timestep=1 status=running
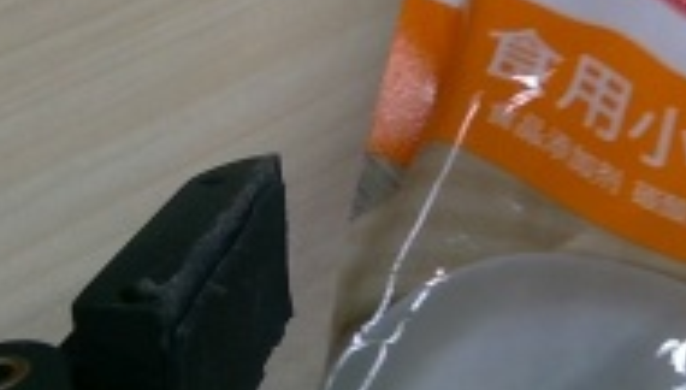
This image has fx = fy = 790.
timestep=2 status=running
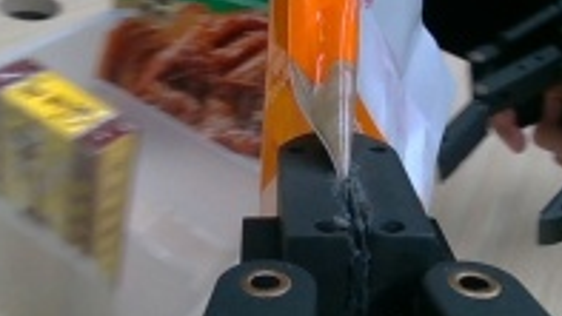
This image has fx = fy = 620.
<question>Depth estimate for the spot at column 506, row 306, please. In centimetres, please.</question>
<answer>6.8 cm</answer>
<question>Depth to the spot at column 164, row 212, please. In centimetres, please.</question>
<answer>36.9 cm</answer>
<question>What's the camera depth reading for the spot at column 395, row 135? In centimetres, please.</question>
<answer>13.8 cm</answer>
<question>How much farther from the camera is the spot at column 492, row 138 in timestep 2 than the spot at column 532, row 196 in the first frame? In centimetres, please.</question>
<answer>38.9 cm</answer>
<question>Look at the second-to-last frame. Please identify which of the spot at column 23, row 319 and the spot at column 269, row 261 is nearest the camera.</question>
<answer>The spot at column 269, row 261</answer>
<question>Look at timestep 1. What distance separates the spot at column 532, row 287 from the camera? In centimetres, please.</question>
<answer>9.2 cm</answer>
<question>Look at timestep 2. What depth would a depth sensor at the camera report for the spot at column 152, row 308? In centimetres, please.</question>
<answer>27.0 cm</answer>
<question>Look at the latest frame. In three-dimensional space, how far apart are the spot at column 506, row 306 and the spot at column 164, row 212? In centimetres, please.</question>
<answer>31.6 cm</answer>
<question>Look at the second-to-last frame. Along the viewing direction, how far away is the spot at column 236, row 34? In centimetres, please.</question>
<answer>18.9 cm</answer>
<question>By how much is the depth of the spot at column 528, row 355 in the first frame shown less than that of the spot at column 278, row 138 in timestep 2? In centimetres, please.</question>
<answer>3.1 cm</answer>
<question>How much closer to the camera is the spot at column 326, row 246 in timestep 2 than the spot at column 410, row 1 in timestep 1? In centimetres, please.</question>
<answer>6.5 cm</answer>
